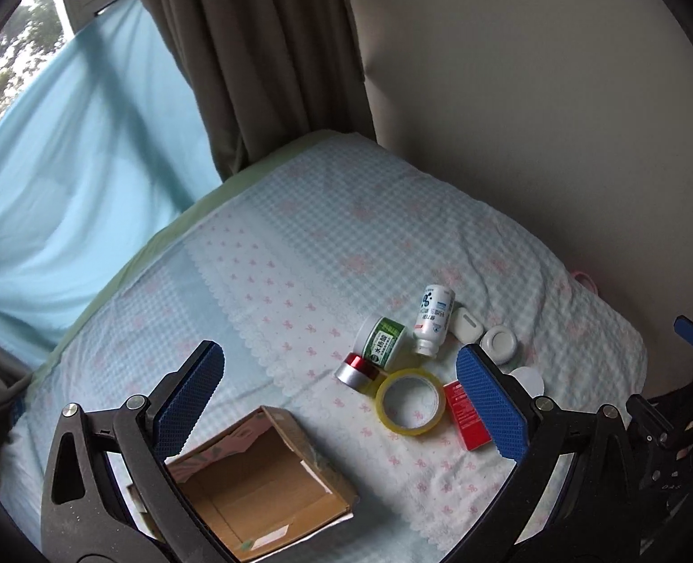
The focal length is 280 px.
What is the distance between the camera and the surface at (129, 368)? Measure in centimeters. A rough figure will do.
43 cm
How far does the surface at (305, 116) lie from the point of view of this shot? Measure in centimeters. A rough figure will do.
70 cm
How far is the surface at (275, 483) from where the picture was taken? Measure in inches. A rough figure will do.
13 in
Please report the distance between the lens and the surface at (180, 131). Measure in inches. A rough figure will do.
25 in
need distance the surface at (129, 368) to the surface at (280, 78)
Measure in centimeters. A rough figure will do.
79 cm
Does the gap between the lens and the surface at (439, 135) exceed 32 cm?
yes
